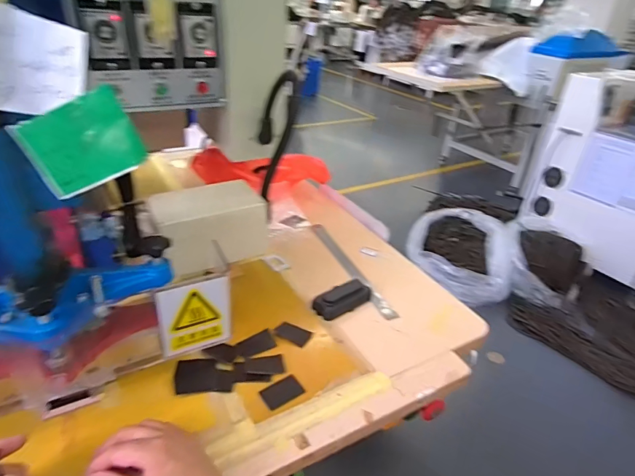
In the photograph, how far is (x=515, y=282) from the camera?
1.977 meters

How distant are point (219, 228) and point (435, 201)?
228.7cm

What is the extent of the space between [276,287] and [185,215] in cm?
20.6

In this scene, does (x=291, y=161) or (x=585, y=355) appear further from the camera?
(x=585, y=355)

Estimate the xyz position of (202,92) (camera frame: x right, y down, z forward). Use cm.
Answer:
(-17.9, -22.8, 63.8)

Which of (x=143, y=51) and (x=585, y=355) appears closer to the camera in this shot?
(x=143, y=51)

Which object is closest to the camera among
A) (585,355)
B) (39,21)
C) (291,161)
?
(39,21)

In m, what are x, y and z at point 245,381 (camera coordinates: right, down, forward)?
(-0.097, 0.193, 0.552)

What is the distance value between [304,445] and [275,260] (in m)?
0.369

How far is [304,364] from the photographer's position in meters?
0.582

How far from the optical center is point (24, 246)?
407 millimetres

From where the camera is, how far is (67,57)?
0.301 meters

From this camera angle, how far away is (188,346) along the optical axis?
1.658 feet

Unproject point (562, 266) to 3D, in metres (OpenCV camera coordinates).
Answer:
(1.222, 0.143, 2.041)

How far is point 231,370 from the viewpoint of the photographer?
0.559m

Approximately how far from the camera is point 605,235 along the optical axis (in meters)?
2.038

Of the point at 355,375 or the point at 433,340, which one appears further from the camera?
the point at 433,340

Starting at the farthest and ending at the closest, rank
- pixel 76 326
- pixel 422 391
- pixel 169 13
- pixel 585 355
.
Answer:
pixel 585 355 → pixel 422 391 → pixel 76 326 → pixel 169 13

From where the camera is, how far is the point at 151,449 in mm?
394

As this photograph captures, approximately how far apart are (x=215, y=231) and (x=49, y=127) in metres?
0.295

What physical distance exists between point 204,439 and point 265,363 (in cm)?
13.2

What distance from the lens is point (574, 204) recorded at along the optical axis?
2.147m

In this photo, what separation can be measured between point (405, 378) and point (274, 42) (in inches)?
23.07
